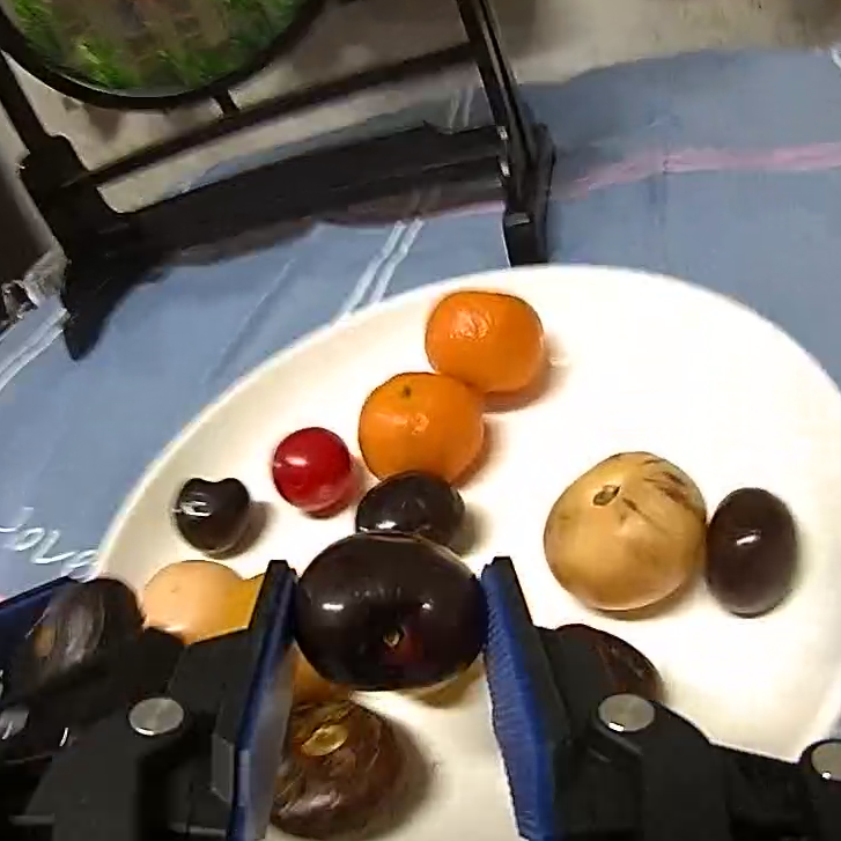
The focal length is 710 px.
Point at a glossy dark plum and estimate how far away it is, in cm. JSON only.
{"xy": [390, 612], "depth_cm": 10.7}
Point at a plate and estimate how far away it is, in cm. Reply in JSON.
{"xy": [775, 386], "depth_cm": 20.4}
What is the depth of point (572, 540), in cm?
18.4
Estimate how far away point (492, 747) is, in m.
0.17
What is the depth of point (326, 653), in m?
0.11
